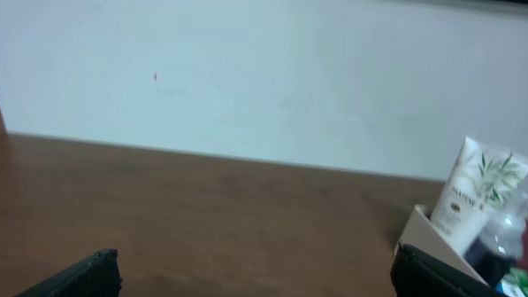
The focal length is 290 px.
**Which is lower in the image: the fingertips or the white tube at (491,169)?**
the fingertips

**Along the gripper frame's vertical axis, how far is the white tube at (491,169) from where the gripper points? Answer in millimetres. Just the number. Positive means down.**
77

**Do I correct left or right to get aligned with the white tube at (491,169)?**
right

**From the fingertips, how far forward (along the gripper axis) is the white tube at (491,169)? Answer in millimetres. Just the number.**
209

